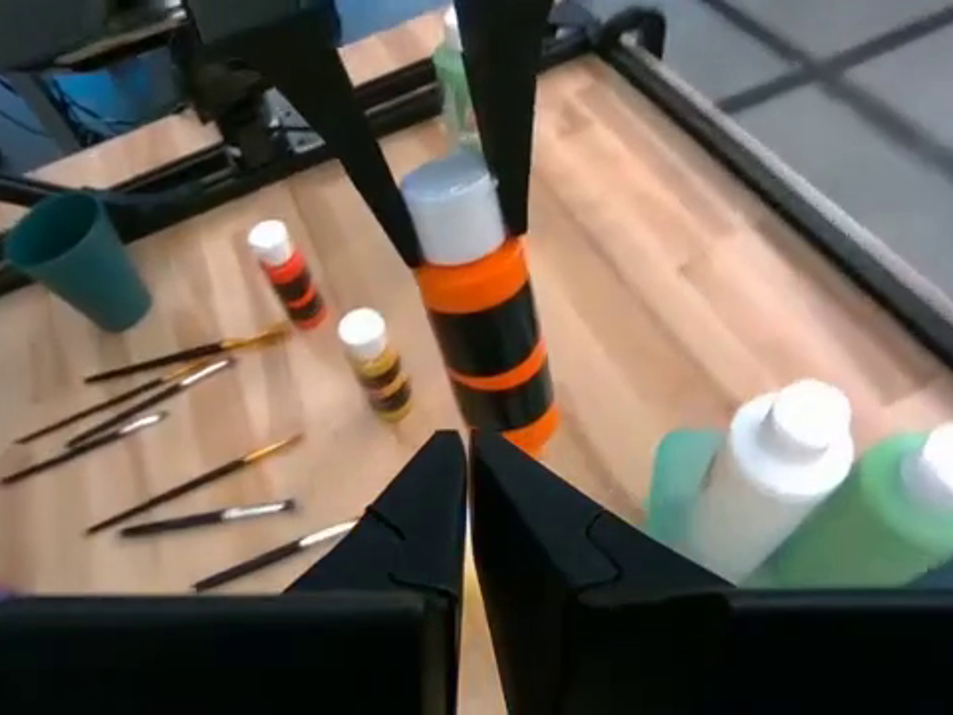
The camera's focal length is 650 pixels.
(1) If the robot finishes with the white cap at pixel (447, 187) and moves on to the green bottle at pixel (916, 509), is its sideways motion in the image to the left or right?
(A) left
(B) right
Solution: (B)
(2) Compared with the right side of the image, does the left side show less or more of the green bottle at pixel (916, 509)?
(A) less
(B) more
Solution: (A)
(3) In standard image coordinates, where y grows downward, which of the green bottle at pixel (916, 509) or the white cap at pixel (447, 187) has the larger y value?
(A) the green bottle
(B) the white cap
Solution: (A)
